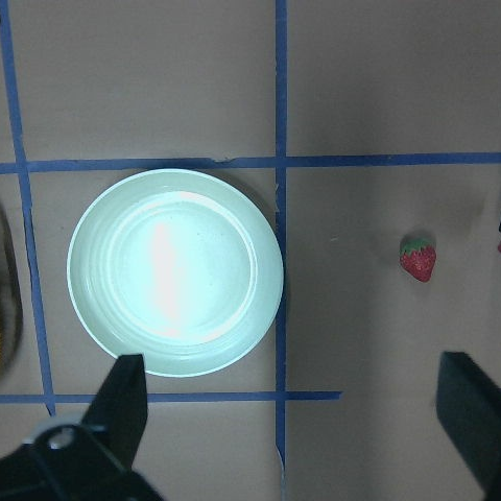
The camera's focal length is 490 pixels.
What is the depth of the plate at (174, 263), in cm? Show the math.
True size ≈ 19.8 cm
Edge pixels: (67, 272), (282, 272)
Size in pixels = 282 - 67 = 215 px
Depth = focal length × true size / size in pixels = 490 × 19.8 / 215 = 45.1 cm
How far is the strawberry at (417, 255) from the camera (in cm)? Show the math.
True size ≈ 3.4 cm
Edge pixels: (412, 275), (423, 239)
Size in pixels = √((423 - 412)² + (275 - 239)²) = 38 px
Depth = focal length × true size / size in pixels = 490 × 3.4 / 38 = 43.8 cm
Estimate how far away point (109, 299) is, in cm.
46.8
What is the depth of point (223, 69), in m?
0.429
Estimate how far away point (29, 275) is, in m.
0.474
